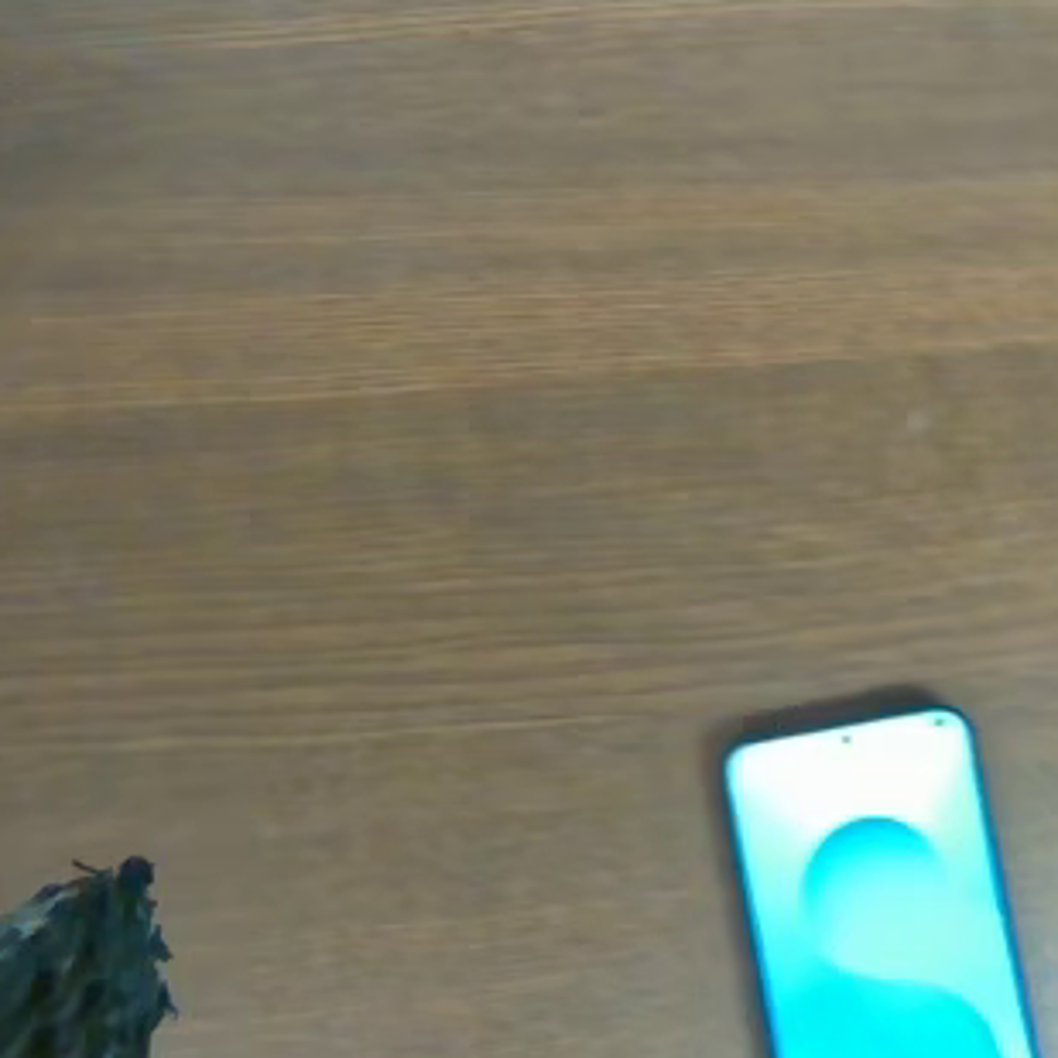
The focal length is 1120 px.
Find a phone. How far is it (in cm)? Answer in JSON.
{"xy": [898, 1015], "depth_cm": 31.6}
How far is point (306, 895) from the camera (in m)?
0.317
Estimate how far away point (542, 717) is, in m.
0.331
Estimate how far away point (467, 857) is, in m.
0.322
